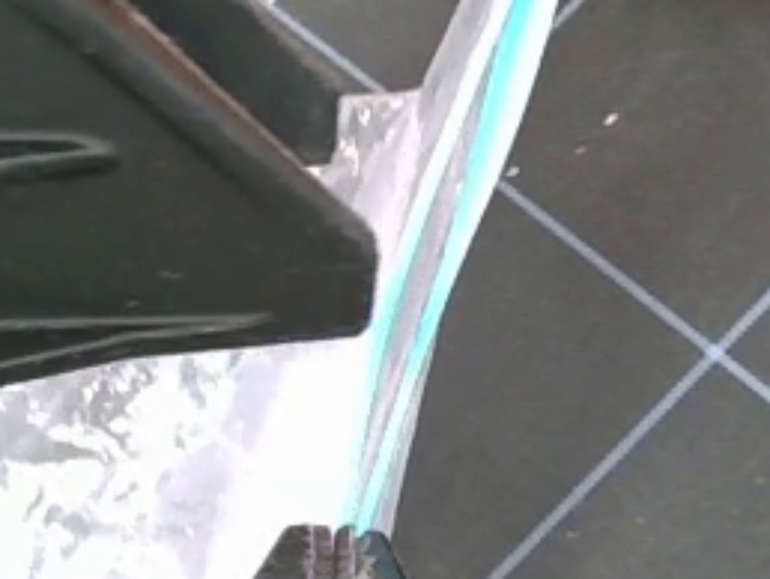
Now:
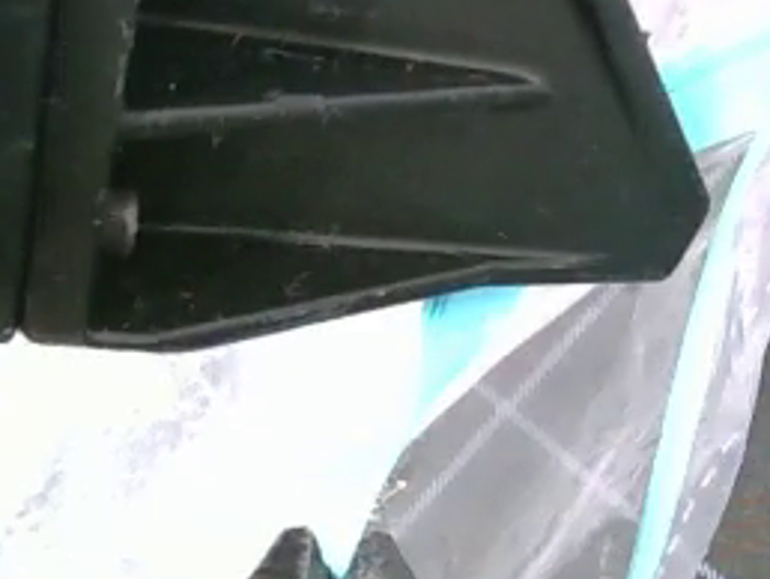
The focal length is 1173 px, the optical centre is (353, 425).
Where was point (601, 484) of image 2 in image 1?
out of view
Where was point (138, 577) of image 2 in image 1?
out of view
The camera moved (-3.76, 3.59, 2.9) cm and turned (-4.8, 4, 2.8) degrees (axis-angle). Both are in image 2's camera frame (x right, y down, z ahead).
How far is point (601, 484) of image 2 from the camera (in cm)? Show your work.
Match in image 1: out of view, so can't triangulate
Depth by eye: about 26.5 cm
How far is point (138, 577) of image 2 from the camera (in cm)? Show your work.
Match in image 1: out of view, so can't triangulate
Depth by eye: about 28.4 cm
